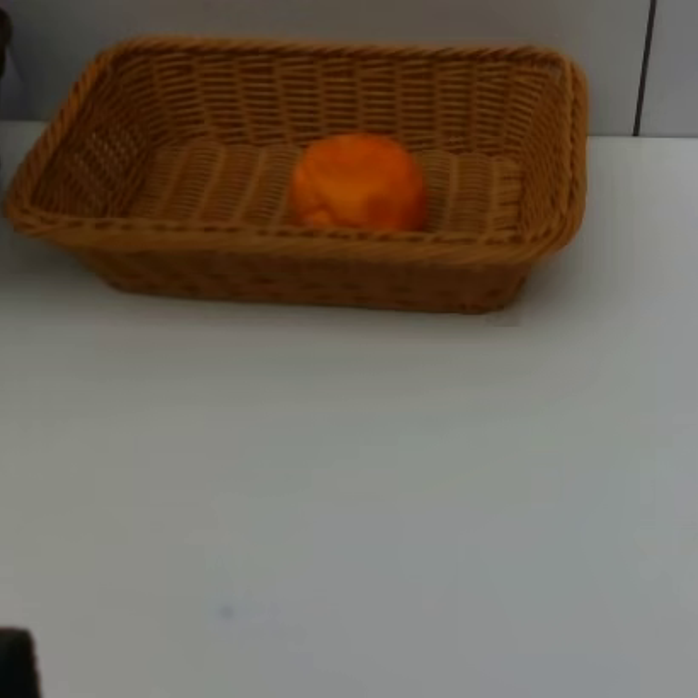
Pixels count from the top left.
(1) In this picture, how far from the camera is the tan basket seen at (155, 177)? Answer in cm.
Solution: 63.6cm
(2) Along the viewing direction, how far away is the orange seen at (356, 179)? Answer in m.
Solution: 0.533m
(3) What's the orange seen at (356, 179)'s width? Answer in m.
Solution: 0.070m
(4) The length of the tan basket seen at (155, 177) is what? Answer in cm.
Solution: 29.4cm
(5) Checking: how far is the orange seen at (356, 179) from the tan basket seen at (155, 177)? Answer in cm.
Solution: 16.8cm
